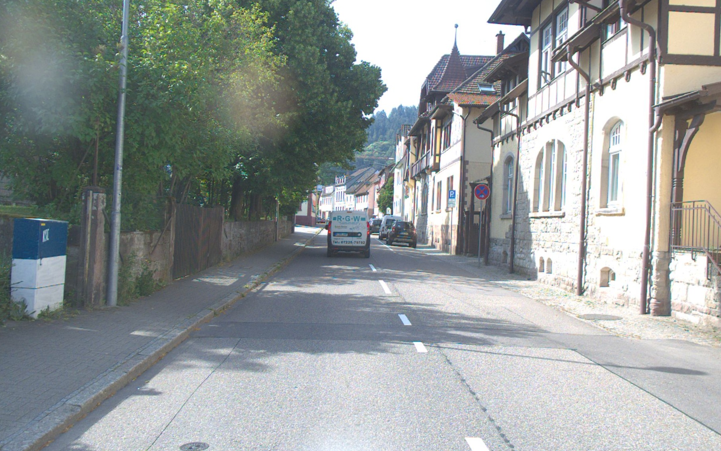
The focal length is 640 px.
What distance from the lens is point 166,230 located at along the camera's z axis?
1243 cm

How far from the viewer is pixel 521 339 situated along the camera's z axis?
8680 mm

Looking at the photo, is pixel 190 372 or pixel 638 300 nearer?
pixel 190 372

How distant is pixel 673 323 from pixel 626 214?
3.14 metres

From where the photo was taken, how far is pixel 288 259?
23.0 metres

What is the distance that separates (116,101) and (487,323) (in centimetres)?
647

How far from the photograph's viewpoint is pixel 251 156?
2284 cm

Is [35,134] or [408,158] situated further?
[408,158]

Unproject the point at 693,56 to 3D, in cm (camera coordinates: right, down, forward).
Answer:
(617, -299, 1190)

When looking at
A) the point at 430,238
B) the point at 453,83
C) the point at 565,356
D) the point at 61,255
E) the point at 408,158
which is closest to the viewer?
the point at 565,356

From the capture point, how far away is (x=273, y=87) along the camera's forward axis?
77.2ft

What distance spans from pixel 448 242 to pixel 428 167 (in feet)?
38.9

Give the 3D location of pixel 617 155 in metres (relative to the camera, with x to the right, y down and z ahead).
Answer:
(5.85, -1.51, 14.66)

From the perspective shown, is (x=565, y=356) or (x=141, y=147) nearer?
(x=565, y=356)

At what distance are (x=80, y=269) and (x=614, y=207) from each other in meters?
10.5

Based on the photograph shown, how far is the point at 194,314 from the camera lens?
921 cm

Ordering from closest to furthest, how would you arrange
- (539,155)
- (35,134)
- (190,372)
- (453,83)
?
(190,372) < (35,134) < (539,155) < (453,83)

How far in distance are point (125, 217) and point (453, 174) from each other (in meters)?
26.2

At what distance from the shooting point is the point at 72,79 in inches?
350

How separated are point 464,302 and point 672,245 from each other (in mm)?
3935

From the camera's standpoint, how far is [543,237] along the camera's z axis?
18857 mm

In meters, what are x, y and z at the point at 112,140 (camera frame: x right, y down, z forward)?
(-4.40, -1.43, 11.43)

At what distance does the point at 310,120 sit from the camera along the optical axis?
24367 mm
